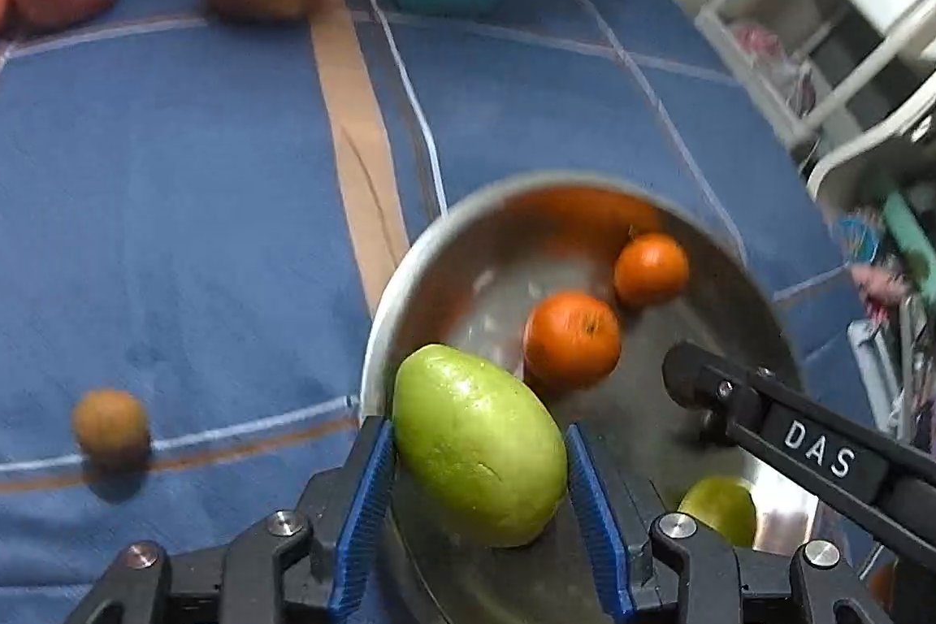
Q: To set a sponge in the opposite half of the image from the tangerine at (652, 270), should the robot put it in the right or left half?
A: left
Q: A robot ignoring depth compares the image sizes of the orange at (571, 333) and the green oval fruit at (476, 439). Would it overestimate or underestimate the true size of the green oval fruit at (476, 439) relative to the orange at (571, 333)?
A: overestimate
Q: After a horizontal mirror of the image, is the green oval fruit at (476, 439) found to the right or left of the tangerine at (652, 270)?
A: right
Q: Reading the photo as a north-up map, which of the green oval fruit at (476, 439) or the tangerine at (652, 270) would you reach first when walking in from its northern edge?
A: the tangerine
